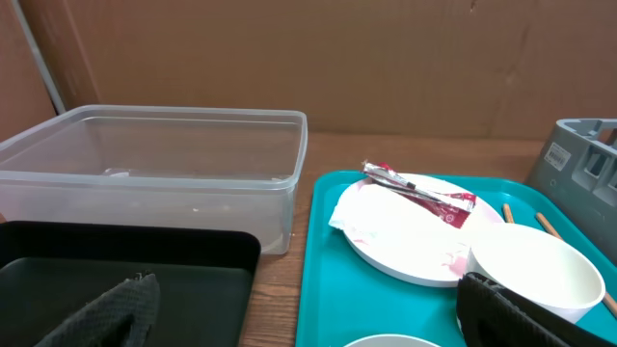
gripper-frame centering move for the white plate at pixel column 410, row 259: right 4 in, down 6 in
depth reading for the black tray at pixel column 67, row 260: 12 in
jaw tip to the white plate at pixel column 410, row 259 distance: 10 in
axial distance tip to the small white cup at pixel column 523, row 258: 4 in
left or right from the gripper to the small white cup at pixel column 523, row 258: right
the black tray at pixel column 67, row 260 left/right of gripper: left
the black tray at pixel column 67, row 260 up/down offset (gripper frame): down 6 in
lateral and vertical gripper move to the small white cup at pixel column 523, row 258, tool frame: right 6 in, down 3 in
